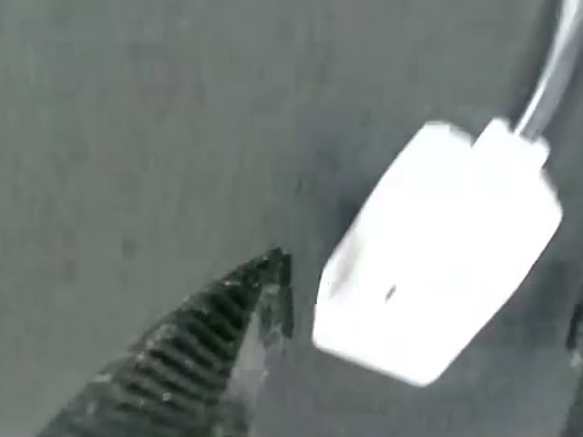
Q1. Is the white outlet socket located at (442, 251) less than 8 cm out from the lens?
A1. No.

Q2. Is the spot at pixel (314, 411) less than 30 cm out from the lens?
A2. Yes.

Q3. Is the spot at pixel (567, 117) less than 8 cm out from the lens?
A3. No.

Q4. Is the spot at pixel (174, 140) less than 30 cm out from the lens?
A4. Yes.

